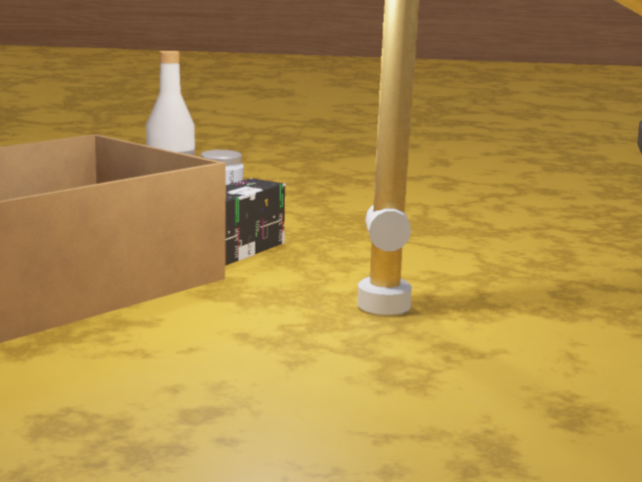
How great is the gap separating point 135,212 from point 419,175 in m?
1.004

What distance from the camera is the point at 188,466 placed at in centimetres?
93.2

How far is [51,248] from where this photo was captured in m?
1.234

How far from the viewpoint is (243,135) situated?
103.77 inches

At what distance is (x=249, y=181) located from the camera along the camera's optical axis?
64.54 inches

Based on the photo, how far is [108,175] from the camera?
5.253ft

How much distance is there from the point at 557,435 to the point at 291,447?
26.6 centimetres

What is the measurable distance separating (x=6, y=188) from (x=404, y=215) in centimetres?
60.5

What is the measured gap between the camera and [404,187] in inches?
51.76

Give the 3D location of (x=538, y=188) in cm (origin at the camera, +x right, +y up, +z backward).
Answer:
(44.7, 10.9, -211.8)

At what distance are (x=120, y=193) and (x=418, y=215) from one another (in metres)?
0.716

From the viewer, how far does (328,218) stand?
1.827 metres

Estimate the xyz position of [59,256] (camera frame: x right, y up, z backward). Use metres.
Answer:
(-0.320, -0.019, -1.245)

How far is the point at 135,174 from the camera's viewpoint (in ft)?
5.100

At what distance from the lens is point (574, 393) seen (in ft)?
3.673

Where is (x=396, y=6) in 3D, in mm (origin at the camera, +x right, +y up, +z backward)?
(92, 285, -1246)

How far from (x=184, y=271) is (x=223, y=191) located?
12.6 cm
